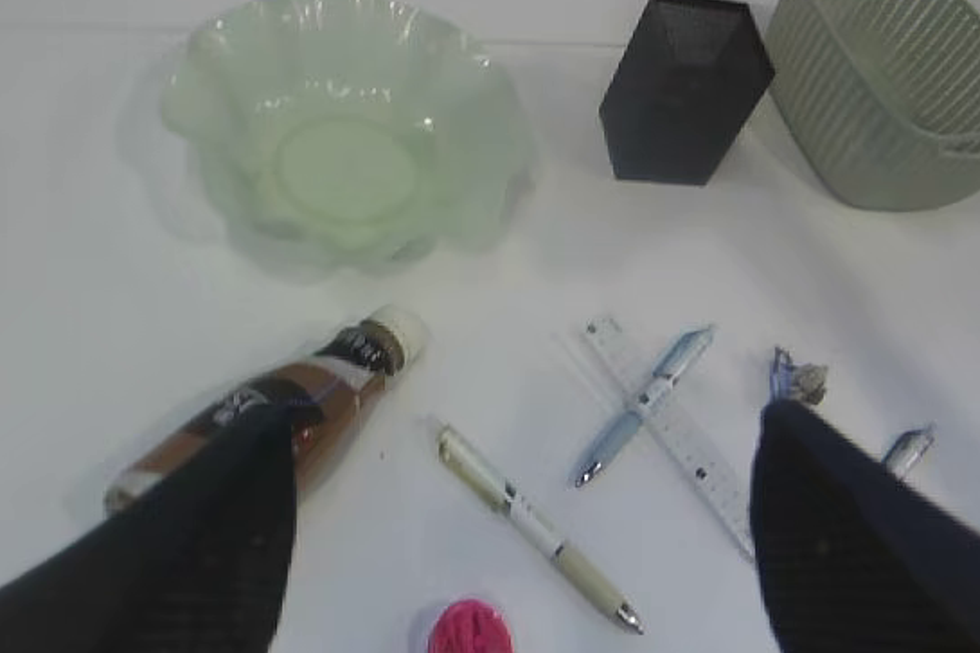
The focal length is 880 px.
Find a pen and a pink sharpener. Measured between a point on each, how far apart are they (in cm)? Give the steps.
Pen: pixel (461, 457), depth ≈ 46.2 cm
Pink sharpener: pixel (468, 646), depth ≈ 39.9 cm
Gap in the image plane ≈ 6.8 cm
Depth gap = 46.2 − 39.9 = 6.3 cm
Total distance = √(gap in the image plane² + depth gap²) = √(6.8² + 6.3²) = 9.3 cm
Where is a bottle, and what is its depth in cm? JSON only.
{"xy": [333, 387], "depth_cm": 42.7}
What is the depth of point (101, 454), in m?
0.43
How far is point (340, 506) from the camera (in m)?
0.44
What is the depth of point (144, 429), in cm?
44.0
